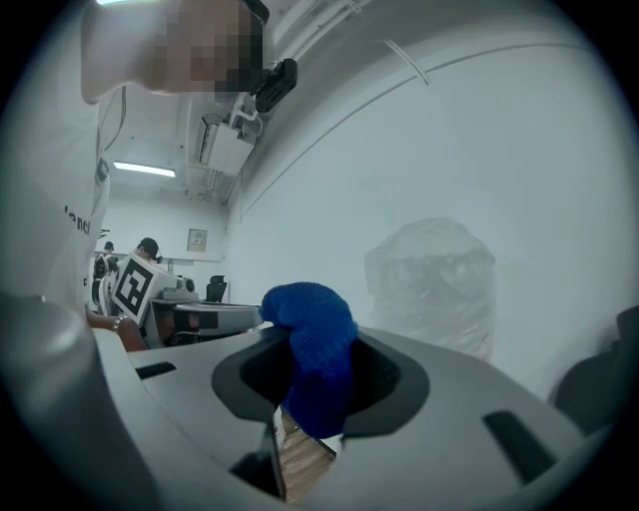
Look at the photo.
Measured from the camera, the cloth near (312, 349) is 7.4 cm away.
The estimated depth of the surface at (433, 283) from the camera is 18.6 cm.
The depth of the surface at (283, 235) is 110.7 cm.
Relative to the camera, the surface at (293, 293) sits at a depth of 8.8 cm.
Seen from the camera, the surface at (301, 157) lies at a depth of 100.4 cm.
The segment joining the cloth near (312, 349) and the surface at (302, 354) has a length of 0.7 cm.
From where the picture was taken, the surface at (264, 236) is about 139.4 cm away.
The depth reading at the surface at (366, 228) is 57.8 cm.
